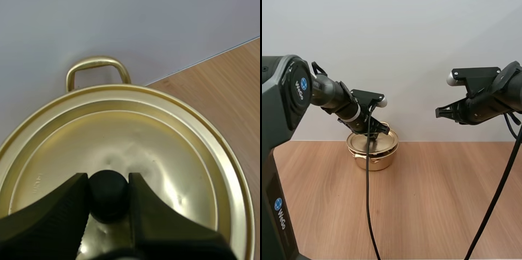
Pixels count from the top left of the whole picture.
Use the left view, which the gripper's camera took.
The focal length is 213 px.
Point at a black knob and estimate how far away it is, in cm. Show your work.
Position in the image: (109, 195)
Endpoints: (107, 170), (111, 222)
Size in the image = √((111 - 107)² + (222 - 170)²) = 52 px
Actual size ≈ 2.9 cm
Depth = focal length · actual size / size in the image = 213 · 2.9 / 52 = 11.9 cm
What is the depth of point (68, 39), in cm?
15.5
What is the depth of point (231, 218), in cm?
13.7
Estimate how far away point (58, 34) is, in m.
0.147
